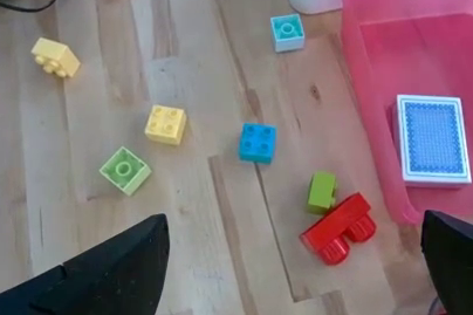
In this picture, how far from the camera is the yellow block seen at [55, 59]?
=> about 0.384 meters
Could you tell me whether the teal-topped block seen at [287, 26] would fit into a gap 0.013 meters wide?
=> no
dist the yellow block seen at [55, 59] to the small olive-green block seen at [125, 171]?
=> about 0.142 meters
